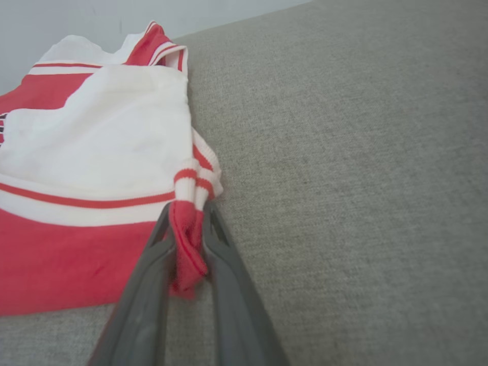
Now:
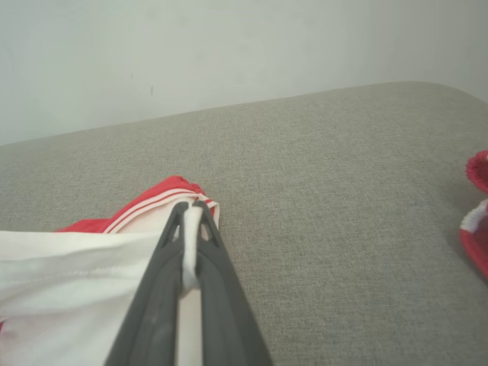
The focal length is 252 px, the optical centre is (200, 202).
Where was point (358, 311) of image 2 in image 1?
[396, 256]
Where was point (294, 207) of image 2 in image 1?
[292, 123]
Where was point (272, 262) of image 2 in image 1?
[262, 198]
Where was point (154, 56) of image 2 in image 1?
out of view
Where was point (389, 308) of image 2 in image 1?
[444, 247]
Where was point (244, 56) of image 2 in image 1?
out of view
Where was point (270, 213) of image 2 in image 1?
[259, 134]
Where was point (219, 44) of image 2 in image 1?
out of view
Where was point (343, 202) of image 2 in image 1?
[361, 110]
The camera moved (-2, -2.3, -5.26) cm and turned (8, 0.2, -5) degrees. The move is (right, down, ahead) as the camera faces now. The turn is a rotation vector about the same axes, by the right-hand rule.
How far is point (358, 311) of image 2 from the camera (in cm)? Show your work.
Match in image 1: (396, 256)
Lens distortion: small
With the camera's turn undone = (396, 256) rotated by (-8, -0.2, 5) degrees = (396, 312)
Parallax in x = 396 − 358 = 38 px
Pixels from centre = 396 − 200 = 196 px
Depth = (focal length × move right − pixels from centre × move ahead) ÷ parallax = (252 × (-2) − 196 × (-5.26)) ÷ 38 = (-504 − (-1030.96)) ÷ 38 = 526.96 ÷ 38 = 13.9 cm
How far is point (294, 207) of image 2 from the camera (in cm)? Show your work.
Match in image 1: (292, 123)
Lens distortion: small
With the camera's turn undone = (292, 123) rotated by (-8, -0.2, 5) degrees = (293, 168)
Parallax in y = 168 − 207 = -39 px
Pixels from centre = 168 − 202 = -34 px
Depth = (focal length × move down − pixels from centre × move ahead) ÷ parallax = (252 × (-2.3) − (-34) × (-5.26)) ÷ (-39) = (-579.6 − 178.84) ÷ (-39) = -758.44 ÷ (-39) = 19.4 cm
